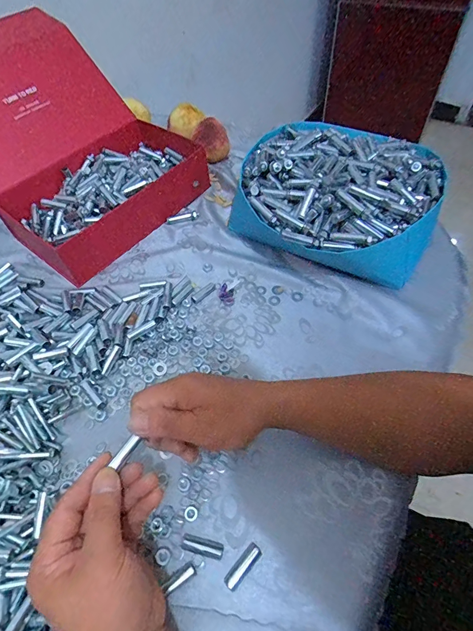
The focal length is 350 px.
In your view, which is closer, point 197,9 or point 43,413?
point 43,413

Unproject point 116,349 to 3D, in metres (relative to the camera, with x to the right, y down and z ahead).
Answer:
(-0.151, 0.043, 0.442)

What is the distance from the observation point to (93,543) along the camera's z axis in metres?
0.241

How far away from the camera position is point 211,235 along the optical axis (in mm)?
569

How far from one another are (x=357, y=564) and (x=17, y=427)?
36.5cm

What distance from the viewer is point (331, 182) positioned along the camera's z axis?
0.458 m

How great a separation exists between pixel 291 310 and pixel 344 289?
79 millimetres

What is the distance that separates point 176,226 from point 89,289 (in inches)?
6.98

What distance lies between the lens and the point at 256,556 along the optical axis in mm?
319

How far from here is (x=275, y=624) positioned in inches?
11.63

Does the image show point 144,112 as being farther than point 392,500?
Yes

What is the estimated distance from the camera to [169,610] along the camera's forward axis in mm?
303

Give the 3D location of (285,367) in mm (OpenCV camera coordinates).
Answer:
(60, 64, 434)

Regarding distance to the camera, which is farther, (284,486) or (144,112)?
(144,112)

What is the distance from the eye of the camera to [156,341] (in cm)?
45.3

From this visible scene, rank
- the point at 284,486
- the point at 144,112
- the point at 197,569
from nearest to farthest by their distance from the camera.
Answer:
the point at 197,569 → the point at 284,486 → the point at 144,112

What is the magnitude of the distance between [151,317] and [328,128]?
405mm

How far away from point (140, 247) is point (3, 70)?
1.162ft

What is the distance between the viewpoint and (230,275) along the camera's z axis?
0.523 meters

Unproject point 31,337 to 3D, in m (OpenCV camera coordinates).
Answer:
(-0.259, 0.028, 0.445)

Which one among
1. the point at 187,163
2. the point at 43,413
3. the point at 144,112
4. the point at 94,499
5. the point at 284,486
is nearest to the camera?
the point at 94,499

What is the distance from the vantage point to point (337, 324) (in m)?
0.467

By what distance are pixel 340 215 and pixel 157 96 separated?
1022 mm
